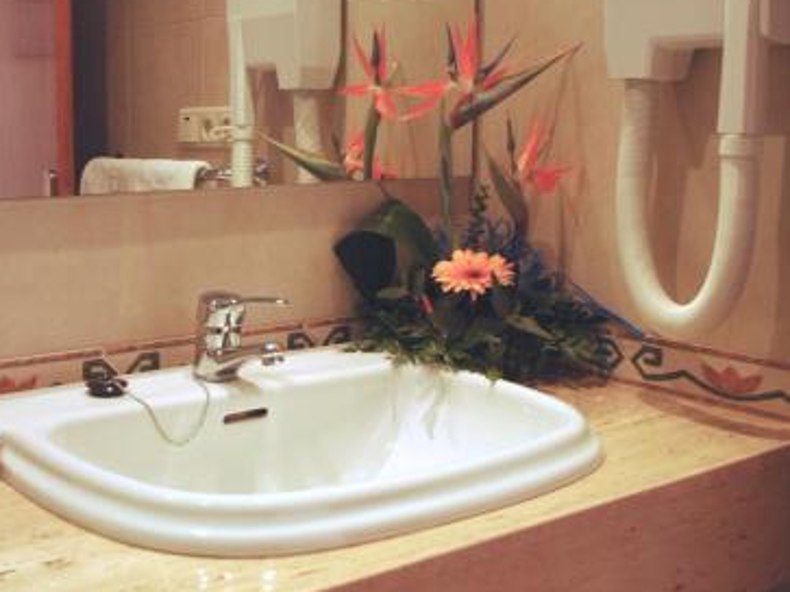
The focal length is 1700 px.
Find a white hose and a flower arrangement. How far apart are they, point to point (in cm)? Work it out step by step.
White hose: pixel (723, 238), depth: about 181.6 cm
Flower arrangement: pixel (471, 253), depth: about 199.2 cm
Difference in the image plane: about 24.6 cm
Depth difference = 199.2 - 181.6 = 17.6 cm
Total distance = sqrt(difference in the image plane^2 + depth difference^2) = sqrt(24.6^2 + 17.6^2) = 30.2 cm
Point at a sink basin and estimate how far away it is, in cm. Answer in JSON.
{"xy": [286, 453], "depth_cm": 187.6}
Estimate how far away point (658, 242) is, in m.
1.98
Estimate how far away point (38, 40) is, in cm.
181.2
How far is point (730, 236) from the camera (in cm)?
181.1
